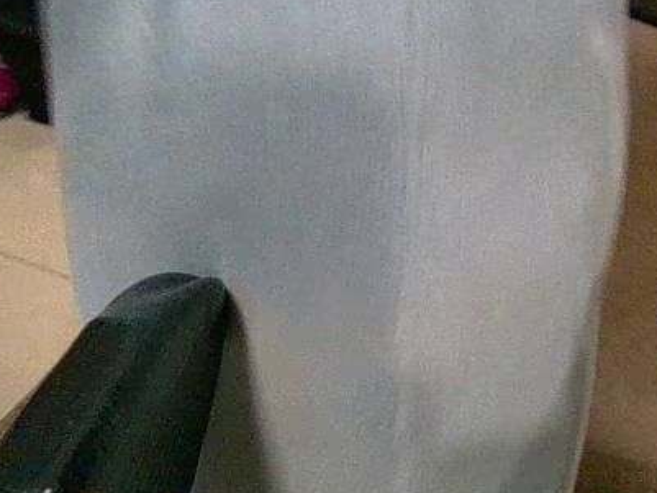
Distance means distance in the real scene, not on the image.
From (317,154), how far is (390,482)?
0.168 feet

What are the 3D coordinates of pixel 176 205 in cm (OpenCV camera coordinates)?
(-2.2, -0.6, 10.1)

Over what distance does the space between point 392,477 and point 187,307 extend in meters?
0.04

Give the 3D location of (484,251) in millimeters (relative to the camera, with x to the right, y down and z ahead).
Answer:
(24, 1, 101)

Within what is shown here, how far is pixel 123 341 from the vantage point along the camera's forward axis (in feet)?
0.25

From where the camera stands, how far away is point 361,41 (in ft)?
0.30

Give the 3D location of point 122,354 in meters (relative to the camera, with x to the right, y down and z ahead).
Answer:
(-0.022, 0.012, 0.075)

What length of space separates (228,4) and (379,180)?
1.29 inches

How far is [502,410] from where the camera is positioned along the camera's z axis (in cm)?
10.7

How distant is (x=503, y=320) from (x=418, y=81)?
40 mm

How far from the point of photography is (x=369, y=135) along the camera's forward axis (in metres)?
0.09

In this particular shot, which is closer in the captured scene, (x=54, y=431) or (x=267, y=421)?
(x=54, y=431)

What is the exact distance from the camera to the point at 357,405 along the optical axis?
0.329 feet

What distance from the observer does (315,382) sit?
98mm

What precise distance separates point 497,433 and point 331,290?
0.04 meters

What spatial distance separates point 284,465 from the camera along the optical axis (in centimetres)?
9.8

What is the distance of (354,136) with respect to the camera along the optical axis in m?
0.09

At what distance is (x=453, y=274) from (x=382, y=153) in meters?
0.02

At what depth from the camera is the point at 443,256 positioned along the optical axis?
3.85 inches

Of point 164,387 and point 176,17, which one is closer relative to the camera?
point 164,387

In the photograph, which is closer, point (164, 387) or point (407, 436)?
point (164, 387)
